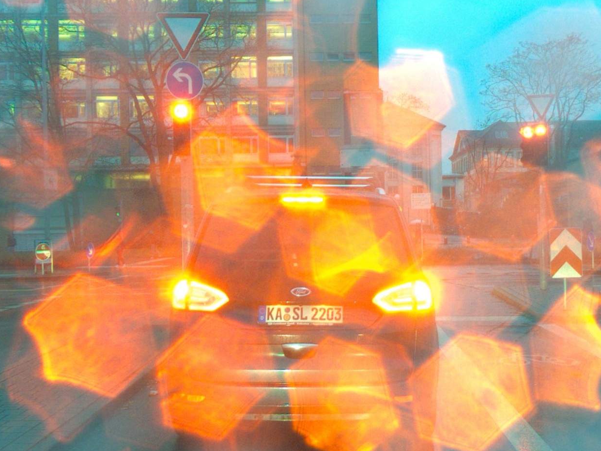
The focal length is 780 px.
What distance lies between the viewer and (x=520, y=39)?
15.1 meters

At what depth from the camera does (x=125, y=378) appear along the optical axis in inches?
282

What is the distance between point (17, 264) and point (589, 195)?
2231 cm

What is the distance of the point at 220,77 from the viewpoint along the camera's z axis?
41.8 ft

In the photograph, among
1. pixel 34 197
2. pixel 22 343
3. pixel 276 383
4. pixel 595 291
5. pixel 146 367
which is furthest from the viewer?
pixel 34 197

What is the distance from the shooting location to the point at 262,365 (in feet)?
15.3

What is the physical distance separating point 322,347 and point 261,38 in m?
8.89

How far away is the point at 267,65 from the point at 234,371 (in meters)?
8.76

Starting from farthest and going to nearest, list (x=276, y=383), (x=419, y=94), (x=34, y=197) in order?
(x=34, y=197) > (x=419, y=94) > (x=276, y=383)

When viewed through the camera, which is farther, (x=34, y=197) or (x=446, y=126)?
(x=34, y=197)

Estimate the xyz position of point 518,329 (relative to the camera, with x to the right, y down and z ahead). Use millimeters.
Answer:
(3470, 1580, 12235)

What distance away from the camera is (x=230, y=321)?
15.4ft

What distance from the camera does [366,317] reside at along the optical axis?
4708 millimetres

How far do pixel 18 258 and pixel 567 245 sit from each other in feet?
72.0

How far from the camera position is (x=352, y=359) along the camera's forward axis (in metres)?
4.66

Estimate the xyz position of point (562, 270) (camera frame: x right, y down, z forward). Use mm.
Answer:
(4151, 676, 12160)

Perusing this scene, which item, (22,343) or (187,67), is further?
(22,343)

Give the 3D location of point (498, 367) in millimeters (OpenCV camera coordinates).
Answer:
(3134, 2156, 12239)

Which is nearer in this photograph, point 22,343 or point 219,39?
point 219,39

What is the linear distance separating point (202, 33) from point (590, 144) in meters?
6.41

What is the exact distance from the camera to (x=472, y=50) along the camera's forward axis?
1537 cm

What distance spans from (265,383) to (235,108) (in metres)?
8.60

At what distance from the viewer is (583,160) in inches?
591
